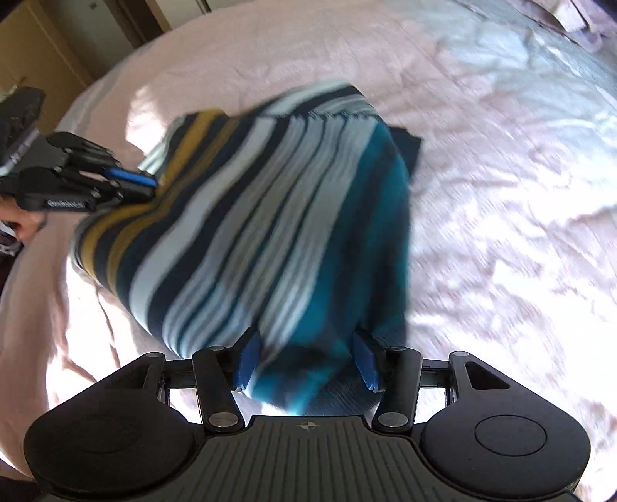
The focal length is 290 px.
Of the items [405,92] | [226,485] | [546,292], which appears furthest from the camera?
[405,92]

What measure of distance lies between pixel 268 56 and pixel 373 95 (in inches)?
10.55

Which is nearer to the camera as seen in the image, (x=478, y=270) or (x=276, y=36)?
(x=478, y=270)

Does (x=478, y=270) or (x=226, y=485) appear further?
(x=478, y=270)

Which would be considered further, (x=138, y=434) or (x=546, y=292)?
(x=546, y=292)

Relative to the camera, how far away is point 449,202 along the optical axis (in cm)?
19.7

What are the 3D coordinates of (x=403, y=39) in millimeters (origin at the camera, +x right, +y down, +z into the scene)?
(162, -403, 370)

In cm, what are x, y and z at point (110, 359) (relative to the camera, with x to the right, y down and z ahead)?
(-18.3, 8.3, 20.2)

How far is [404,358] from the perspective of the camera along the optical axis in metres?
0.089

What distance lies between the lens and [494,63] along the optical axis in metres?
0.299

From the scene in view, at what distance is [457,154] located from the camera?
0.223 m

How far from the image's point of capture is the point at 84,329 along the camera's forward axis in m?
0.227

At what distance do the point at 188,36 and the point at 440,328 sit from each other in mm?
1242

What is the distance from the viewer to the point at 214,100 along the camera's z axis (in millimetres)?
387

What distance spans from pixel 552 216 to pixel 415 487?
23.3cm

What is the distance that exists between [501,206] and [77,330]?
1.391 ft

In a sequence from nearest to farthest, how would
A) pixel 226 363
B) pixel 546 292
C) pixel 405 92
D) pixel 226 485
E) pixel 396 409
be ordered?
pixel 226 485 < pixel 396 409 < pixel 226 363 < pixel 546 292 < pixel 405 92

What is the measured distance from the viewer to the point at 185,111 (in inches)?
15.63

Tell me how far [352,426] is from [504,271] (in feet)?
0.537

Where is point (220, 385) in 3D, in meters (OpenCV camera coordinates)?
(-0.026, 0.033, 0.072)

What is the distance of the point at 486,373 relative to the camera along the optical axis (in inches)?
2.80

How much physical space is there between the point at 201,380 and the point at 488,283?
0.569 ft

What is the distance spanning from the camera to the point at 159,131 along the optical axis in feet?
1.273
